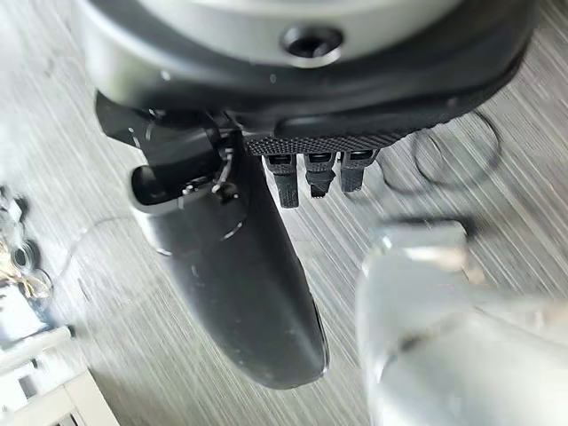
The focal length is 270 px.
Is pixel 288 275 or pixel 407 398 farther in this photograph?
pixel 407 398

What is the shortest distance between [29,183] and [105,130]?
1.410 meters

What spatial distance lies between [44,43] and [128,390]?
4.190 feet

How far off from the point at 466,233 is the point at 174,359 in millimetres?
914

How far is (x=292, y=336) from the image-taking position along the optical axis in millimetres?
91

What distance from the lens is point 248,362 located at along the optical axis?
3.59 inches

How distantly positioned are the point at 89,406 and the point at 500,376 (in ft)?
4.381

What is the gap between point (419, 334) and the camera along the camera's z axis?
0.637ft

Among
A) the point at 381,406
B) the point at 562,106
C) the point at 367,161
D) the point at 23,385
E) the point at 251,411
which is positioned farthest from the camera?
the point at 23,385

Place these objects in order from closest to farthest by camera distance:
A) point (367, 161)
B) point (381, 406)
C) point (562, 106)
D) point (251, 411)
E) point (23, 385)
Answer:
point (367, 161) → point (381, 406) → point (562, 106) → point (251, 411) → point (23, 385)

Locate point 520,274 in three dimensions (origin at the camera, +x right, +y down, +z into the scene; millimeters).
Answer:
(468, 104, 531)

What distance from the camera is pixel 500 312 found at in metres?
0.190

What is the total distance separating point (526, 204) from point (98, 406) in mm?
1465

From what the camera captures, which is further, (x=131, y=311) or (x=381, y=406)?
(x=131, y=311)

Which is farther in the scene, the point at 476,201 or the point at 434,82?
the point at 476,201

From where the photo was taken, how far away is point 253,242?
0.231 feet

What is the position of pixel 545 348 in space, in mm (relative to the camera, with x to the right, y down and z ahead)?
(153, 74, 156)

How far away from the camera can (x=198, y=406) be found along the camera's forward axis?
0.873m

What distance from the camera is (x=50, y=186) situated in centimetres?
101.8

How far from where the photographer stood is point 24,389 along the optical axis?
4.244 feet

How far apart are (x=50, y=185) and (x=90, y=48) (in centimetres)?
129.3

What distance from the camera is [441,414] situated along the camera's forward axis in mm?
142

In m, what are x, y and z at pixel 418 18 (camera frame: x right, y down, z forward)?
(0.021, -0.032, 0.043)
